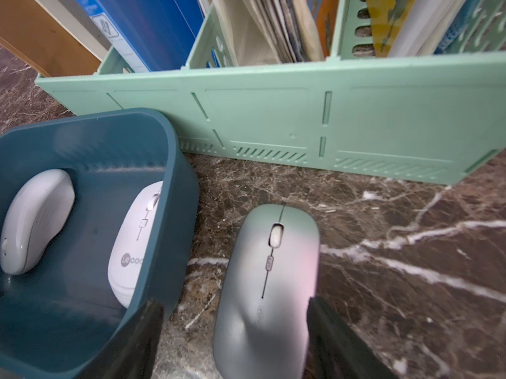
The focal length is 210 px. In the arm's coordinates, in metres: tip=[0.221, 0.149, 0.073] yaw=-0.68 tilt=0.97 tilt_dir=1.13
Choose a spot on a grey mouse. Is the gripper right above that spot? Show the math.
Grey mouse: pixel (269, 278)
Spot straight below the gripper: (252, 310)
Gap right in the picture ≈ 0.011 m
Gap up in the picture ≈ 0.017 m
Picture right, in the arm's axes = (cos(yaw), sin(yaw)) = (cos(-0.68), sin(-0.68)) = (0.778, -0.629)
Picture up, in the arm's axes = (-sin(yaw), cos(yaw)) = (0.629, 0.778)
Move = gap right × picture right + gap up × picture up = 0.011 × (0.778, -0.629) + 0.017 × (0.629, 0.778) = (0.019, 0.006) m
Target = tip + move = (0.221, 0.149) + (0.019, 0.006) = (0.240, 0.155) m
Length of the move = √(0.019² + 0.006²) = 0.01992 m
Lined up (within 0.02 m)? 0.01992 < 0.02, so yes
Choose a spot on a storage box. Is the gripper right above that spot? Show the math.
Storage box: pixel (27, 321)
Spot straight below the gripper: (252, 310)
Gap right in the picture ≈ -0.188 m
Gap up in the picture ≈ -0.011 m
Picture right, in the arm's axes = (cos(yaw), sin(yaw)) = (cos(-0.68), sin(-0.68)) = (0.778, -0.629)
Picture up, in the arm's axes = (-sin(yaw), cos(yaw)) = (0.629, 0.778)
Move = gap right × picture right + gap up × picture up = -0.188 × (0.778, -0.629) + (-0.011) × (0.629, 0.778) = (-0.153, 0.110) m
Target = tip + move = (0.221, 0.149) + (-0.153, 0.110) = (0.068, 0.259) m
Length of the move = √((-0.153)² + 0.110²) = 0.188 m
Lined up (within 0.02 m)? 0.188 ≥ 0.02, so no
